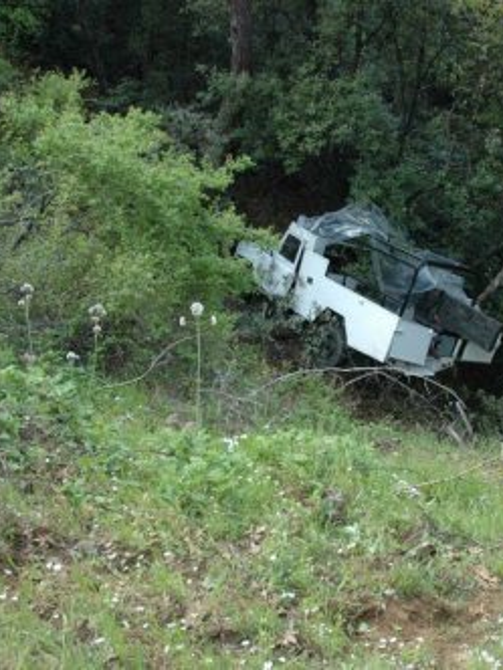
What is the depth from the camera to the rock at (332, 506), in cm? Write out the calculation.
Edge pixels: (333, 489), (333, 524)
Real span across the line of sight ≈ 18.3 cm
Apparent span = 524 - 489 = 35 px
Focal length ≈ 970 px
Depth = focal length × real span / apparent span = 970 × 18.3 / 35 = 507.2 cm
